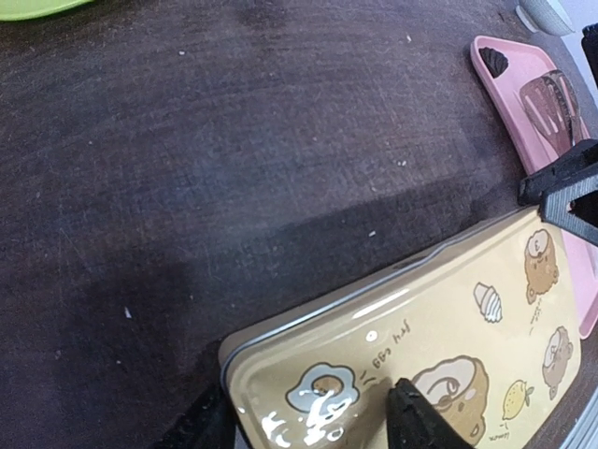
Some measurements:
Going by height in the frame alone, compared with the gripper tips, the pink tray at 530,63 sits higher.
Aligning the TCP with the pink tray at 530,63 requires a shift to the right.
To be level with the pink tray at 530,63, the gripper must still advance 27 cm.
